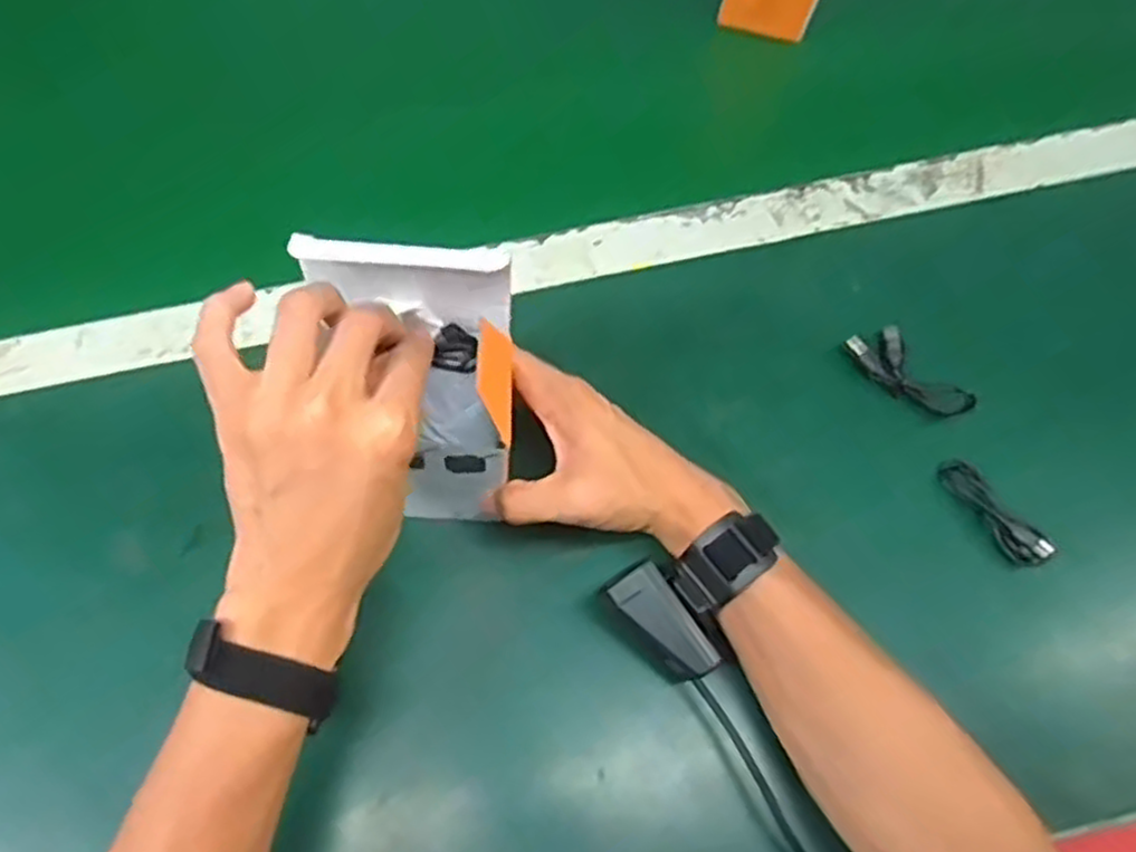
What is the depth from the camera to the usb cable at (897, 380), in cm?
51.5
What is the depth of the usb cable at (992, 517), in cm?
49.9
